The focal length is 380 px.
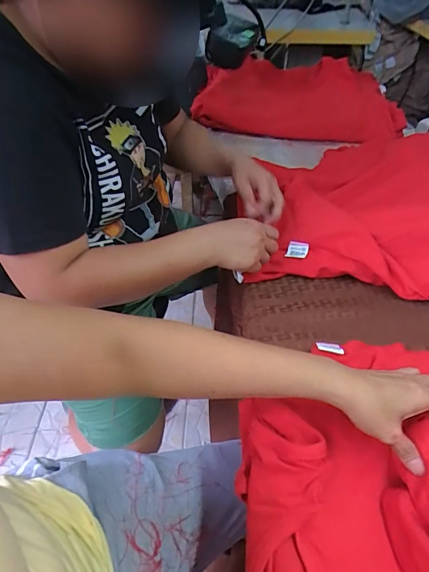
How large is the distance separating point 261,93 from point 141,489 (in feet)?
2.92

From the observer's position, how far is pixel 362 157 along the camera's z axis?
786 millimetres

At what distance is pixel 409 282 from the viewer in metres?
0.59

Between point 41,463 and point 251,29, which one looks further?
point 41,463

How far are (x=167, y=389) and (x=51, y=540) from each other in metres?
0.19

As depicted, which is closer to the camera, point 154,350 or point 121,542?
point 154,350

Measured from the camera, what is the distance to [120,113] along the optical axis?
574 millimetres

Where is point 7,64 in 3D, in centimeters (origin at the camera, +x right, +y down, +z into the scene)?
(-24.2, -25.8, 44.7)

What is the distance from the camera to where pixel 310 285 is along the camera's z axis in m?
0.61

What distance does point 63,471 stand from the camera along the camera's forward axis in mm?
473

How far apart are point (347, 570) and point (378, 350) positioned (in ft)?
0.87

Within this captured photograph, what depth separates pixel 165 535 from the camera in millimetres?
496

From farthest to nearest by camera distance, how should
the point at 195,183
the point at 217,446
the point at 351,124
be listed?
the point at 195,183 → the point at 351,124 → the point at 217,446

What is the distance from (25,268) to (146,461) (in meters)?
0.32

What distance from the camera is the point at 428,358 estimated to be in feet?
1.71

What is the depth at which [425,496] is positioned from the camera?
36.4cm

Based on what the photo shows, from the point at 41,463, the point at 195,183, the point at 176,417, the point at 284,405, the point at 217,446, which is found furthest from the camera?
the point at 195,183

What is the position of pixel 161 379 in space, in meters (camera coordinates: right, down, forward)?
(-0.049, 0.087, 0.356)

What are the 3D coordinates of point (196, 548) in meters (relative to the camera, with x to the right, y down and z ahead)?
(-0.024, 0.354, 0.517)

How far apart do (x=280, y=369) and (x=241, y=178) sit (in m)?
0.40

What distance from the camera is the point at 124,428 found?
2.188 ft

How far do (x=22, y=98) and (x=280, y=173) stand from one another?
0.47 meters

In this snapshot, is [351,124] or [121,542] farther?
[351,124]
